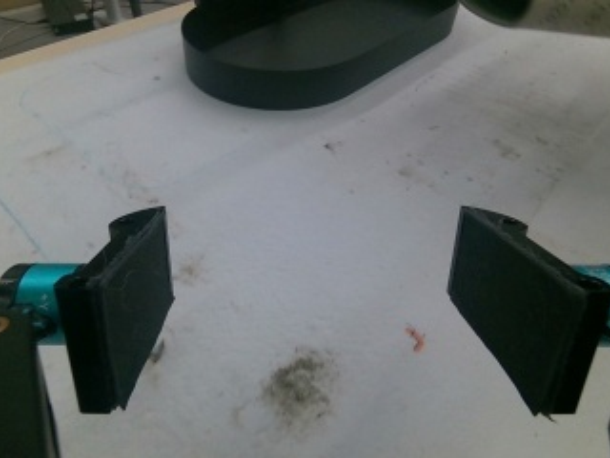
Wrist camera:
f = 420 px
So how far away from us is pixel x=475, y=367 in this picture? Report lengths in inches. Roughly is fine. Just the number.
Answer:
7
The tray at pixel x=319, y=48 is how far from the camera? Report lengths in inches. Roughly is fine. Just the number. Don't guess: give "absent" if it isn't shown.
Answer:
15
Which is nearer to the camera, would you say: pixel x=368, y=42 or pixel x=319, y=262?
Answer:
pixel x=319, y=262
